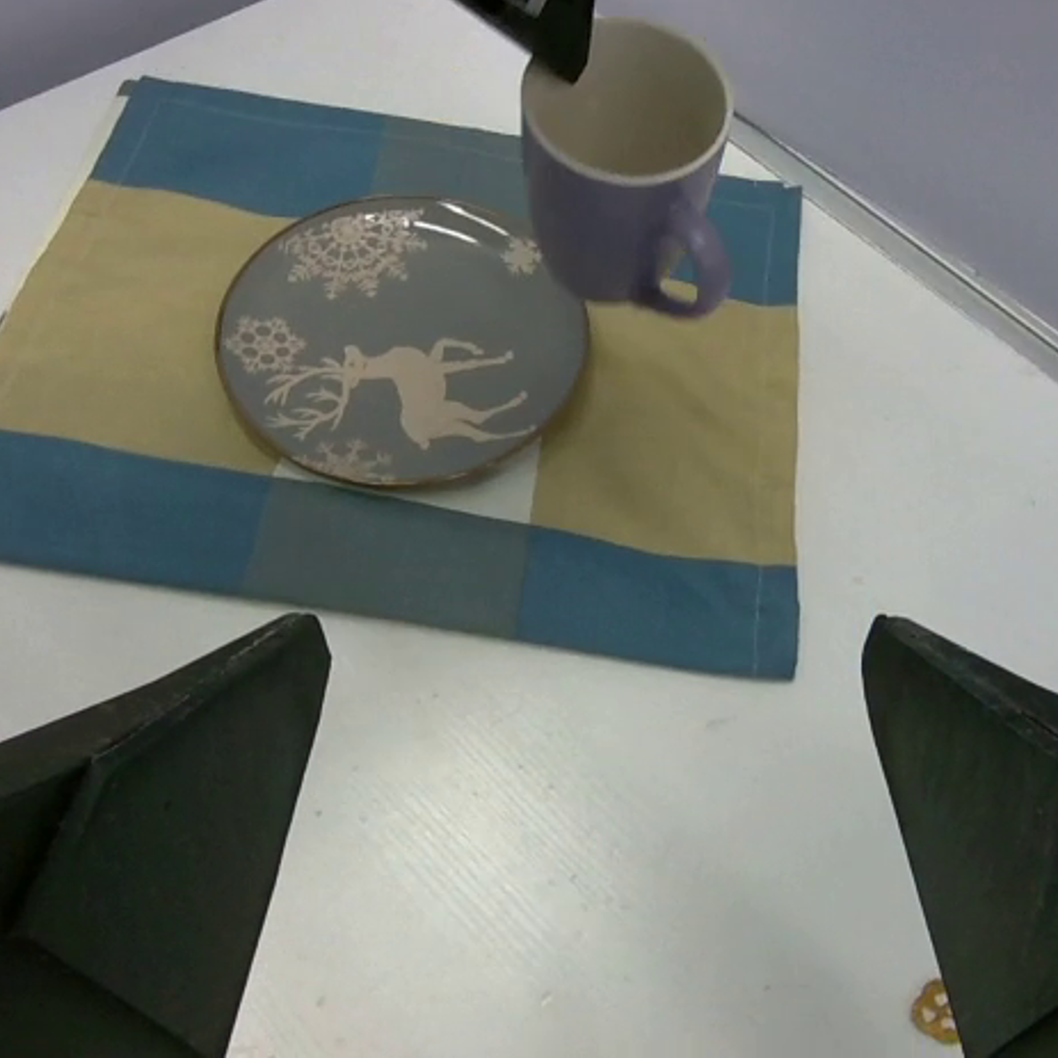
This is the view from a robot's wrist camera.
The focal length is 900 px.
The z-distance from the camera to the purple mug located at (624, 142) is 37 cm.
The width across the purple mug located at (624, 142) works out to 8 cm.
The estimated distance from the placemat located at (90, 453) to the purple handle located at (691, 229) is 34 cm.
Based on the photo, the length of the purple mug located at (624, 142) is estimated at 11 cm.
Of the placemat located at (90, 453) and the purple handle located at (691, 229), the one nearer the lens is the purple handle.
